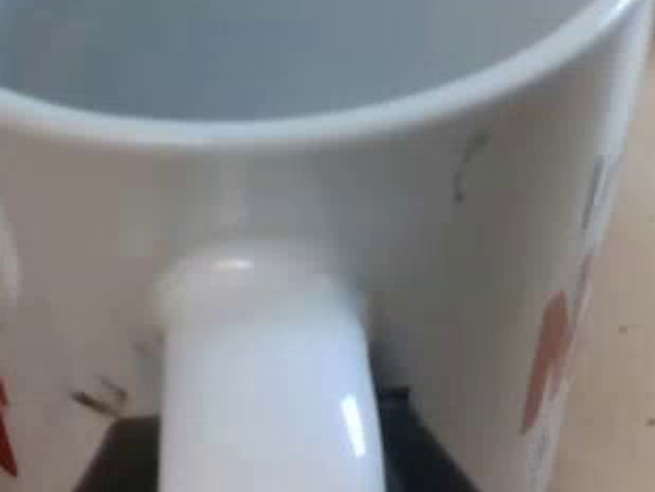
* **nearest to cam (the spot at pixel (234, 75)|the spot at pixel (380, 342)):** the spot at pixel (380, 342)
* **closer to viewer the spot at pixel (461, 134) vs the spot at pixel (143, 102):** the spot at pixel (461, 134)
* **the spot at pixel (461, 134) to the spot at pixel (143, 102) dist:** 8.5cm
* **estimated depth of the spot at pixel (547, 264):** 13.7cm
* **point-to-point distance the spot at pixel (312, 331)–the spot at pixel (335, 293):** 0.8cm
* **viewer distance to the spot at pixel (335, 293):** 11.2cm
* **distance the spot at pixel (547, 264) to the spot at pixel (380, 342):** 2.3cm
* **the spot at pixel (312, 331) camera distance:** 10.6cm
